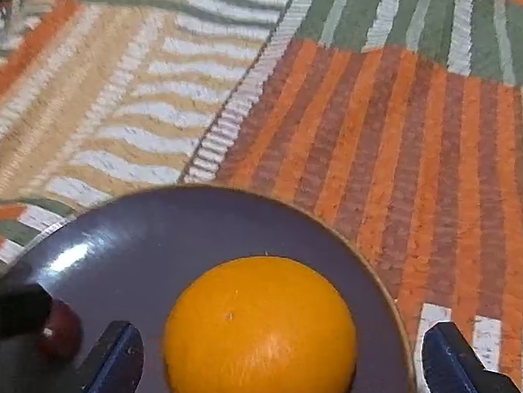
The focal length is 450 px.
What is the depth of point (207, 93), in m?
0.28
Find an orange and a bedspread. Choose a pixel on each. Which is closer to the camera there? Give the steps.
Orange: at (258, 337), depth ~ 12.7 cm
Bedspread: at (429, 80), depth ~ 28.0 cm
Depths: 12.7 < 28.0
Answer: orange
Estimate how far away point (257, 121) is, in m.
0.26
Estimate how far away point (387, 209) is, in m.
0.22
